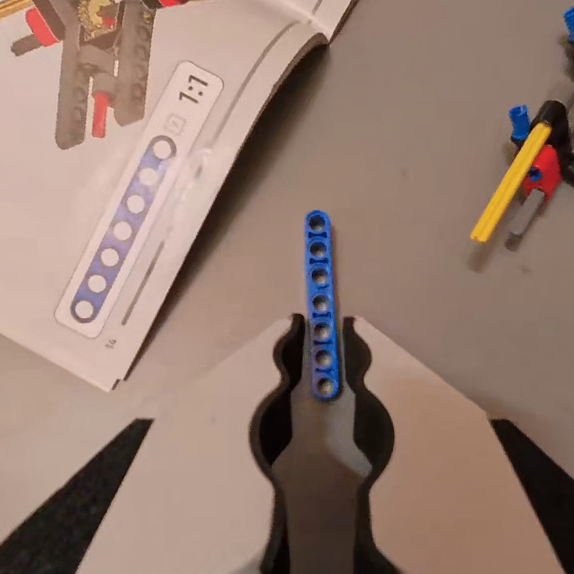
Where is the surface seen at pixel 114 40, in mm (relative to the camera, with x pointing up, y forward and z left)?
(62, 156, 44)

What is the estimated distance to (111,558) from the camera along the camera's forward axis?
0.220ft

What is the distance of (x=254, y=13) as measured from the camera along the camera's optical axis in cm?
16.5

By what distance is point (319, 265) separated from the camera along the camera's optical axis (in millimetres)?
156

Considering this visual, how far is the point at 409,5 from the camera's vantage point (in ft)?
0.625

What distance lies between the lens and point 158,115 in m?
0.152

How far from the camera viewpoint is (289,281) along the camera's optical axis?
0.159m

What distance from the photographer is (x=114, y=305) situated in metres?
0.149

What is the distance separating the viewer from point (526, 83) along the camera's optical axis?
183 millimetres

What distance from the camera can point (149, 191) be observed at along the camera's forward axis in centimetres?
15.0
